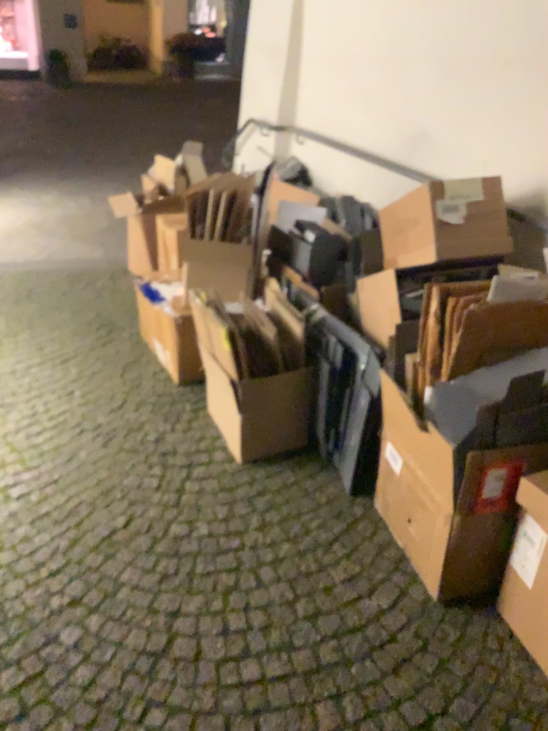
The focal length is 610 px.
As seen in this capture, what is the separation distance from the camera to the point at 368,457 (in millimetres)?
2188

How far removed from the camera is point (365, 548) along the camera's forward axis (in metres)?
1.84

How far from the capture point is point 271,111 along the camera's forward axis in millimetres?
3797

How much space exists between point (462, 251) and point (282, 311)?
64 cm

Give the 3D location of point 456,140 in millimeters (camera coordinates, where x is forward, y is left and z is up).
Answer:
(2305, -690, 817)

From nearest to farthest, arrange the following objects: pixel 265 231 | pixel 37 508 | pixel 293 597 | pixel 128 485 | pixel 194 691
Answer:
pixel 194 691 < pixel 293 597 < pixel 37 508 < pixel 128 485 < pixel 265 231

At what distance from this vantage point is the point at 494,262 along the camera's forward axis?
1.96 meters

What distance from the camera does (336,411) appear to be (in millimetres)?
2072

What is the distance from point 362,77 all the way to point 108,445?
205cm

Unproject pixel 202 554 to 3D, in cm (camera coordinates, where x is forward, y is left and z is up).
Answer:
(179, 21, -57)

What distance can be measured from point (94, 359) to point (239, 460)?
1042mm

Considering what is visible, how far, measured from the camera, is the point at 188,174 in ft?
11.7

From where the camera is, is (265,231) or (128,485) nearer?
(128,485)

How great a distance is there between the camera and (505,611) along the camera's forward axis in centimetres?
158

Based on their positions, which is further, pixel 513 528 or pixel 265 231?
pixel 265 231

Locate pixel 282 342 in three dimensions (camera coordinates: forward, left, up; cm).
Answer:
(210, -3, 5)

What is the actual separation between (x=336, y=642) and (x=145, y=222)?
8.57 feet

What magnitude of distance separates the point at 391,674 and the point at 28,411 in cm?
167

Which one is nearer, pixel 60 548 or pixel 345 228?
pixel 60 548

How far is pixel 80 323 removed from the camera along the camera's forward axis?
10.6 ft

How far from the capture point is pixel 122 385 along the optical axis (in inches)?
104

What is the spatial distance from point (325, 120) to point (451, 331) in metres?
2.15

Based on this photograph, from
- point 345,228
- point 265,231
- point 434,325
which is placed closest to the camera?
point 434,325
